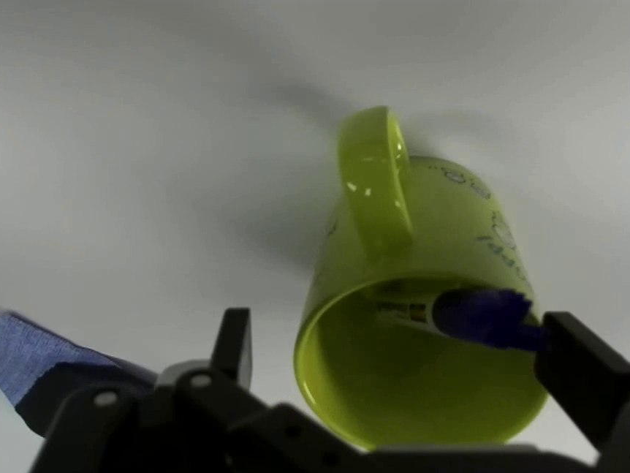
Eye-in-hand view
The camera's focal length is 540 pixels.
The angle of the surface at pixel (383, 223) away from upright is 89°.
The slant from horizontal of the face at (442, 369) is 86°.
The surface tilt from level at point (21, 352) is 7°.
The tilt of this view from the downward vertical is 32°.
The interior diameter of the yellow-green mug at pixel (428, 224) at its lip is 8 cm.
